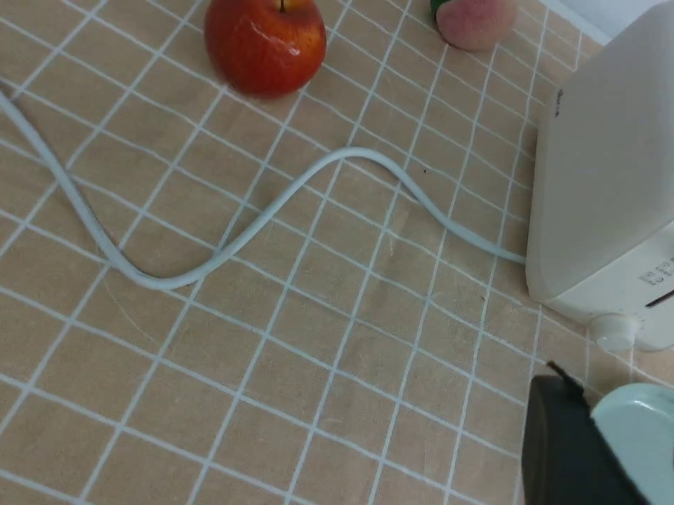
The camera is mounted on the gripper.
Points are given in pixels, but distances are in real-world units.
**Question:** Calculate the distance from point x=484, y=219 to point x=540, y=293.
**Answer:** 3.3 in

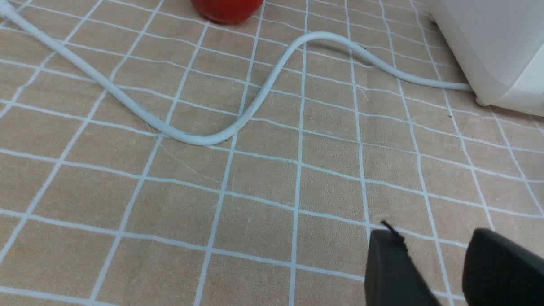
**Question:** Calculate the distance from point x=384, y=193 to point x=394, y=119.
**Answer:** 3.6 in

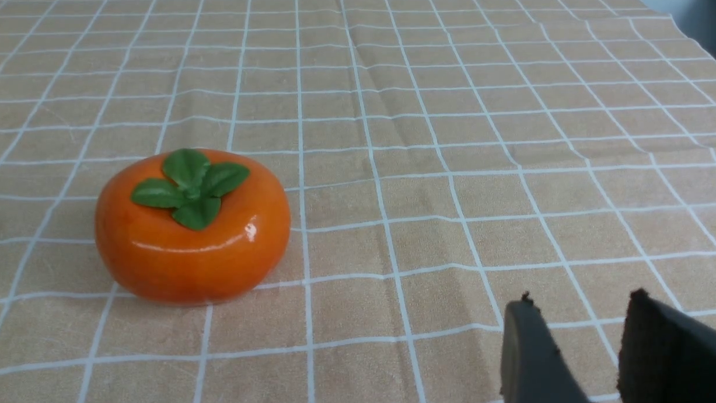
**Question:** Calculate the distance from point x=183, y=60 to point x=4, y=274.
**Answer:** 9.5 in

